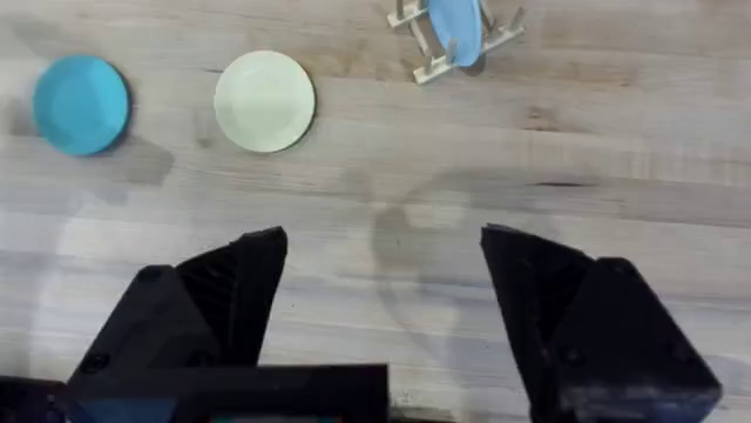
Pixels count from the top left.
For the sky-blue plate at pixel 82,103, is its width over 300 millimeters?
A) Yes
B) No
Answer: B
For the cream-yellow plate at pixel 264,98, is its width over 60 millimeters?
A) Yes
B) No
Answer: A
distance camera the cream-yellow plate at pixel 264,98
A) 492 millimeters
B) 151 millimeters
C) 331 millimeters
D) 223 millimeters
Answer: A
